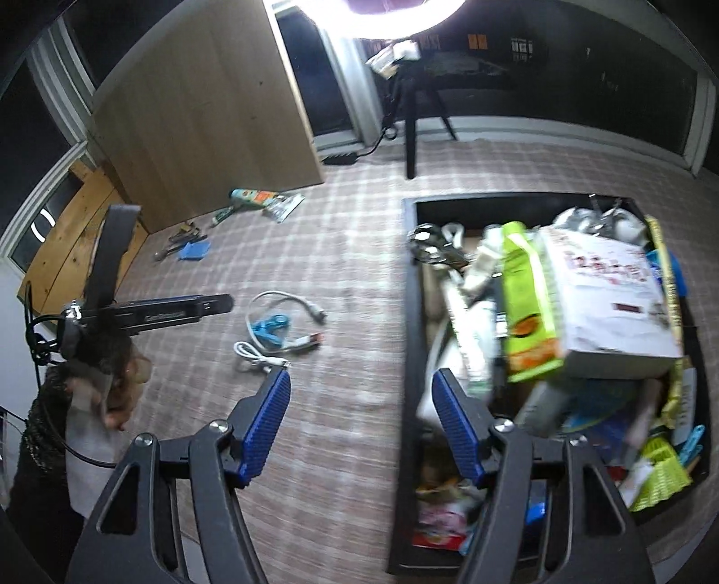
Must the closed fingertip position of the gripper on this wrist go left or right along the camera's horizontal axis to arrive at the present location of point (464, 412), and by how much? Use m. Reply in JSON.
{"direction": "right", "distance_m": 0.035}

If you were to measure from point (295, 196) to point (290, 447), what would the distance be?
36.4 centimetres

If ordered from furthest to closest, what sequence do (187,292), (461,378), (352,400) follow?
(187,292), (352,400), (461,378)

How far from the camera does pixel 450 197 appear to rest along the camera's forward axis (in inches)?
10.68

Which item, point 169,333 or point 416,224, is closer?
point 416,224

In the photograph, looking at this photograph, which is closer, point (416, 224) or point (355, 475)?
point (355, 475)

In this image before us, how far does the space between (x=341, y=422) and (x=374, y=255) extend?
0.18 m

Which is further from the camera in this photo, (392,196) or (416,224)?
(392,196)

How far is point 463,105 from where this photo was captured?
398 millimetres

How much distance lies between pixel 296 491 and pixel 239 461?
0.596 feet

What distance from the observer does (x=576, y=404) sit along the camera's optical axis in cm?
12.9

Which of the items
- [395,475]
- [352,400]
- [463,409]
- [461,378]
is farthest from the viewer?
[352,400]

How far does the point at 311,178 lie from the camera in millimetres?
423

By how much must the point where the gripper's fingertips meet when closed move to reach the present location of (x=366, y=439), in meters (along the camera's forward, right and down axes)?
(0.083, 0.004, 0.081)

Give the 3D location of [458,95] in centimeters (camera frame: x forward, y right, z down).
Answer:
(38.2, 18.0, -37.8)

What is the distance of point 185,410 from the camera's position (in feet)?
0.88

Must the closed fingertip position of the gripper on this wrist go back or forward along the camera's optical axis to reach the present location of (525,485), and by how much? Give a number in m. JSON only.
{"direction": "back", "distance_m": 0.080}

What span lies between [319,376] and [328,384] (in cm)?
1.3

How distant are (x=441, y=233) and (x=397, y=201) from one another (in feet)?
0.49

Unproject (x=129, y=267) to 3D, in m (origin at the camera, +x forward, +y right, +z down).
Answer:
(0.522, -0.594, -0.083)

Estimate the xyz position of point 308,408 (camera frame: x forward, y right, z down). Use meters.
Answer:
(0.240, -0.049, 0.101)

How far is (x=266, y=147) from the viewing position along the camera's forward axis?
388 mm

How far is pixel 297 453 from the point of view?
21.8 centimetres

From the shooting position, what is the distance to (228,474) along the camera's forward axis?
0.201ft

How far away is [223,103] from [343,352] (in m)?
0.43

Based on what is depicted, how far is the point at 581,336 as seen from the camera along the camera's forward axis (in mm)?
125

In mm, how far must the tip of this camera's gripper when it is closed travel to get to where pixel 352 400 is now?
117
